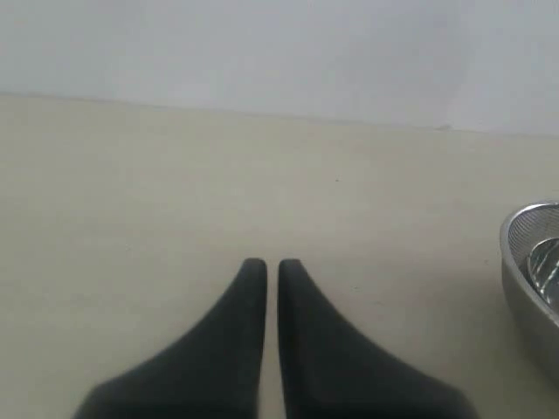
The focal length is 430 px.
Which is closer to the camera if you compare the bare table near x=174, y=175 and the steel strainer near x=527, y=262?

the steel strainer

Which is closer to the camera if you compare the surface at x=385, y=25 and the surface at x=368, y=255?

the surface at x=368, y=255

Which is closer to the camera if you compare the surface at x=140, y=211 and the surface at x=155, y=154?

the surface at x=140, y=211

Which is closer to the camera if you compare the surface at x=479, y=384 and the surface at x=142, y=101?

the surface at x=479, y=384

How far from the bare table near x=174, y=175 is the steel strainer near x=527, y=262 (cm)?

approximately 36.6 centimetres

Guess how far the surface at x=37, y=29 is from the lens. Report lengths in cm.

approximately 58.2 centimetres

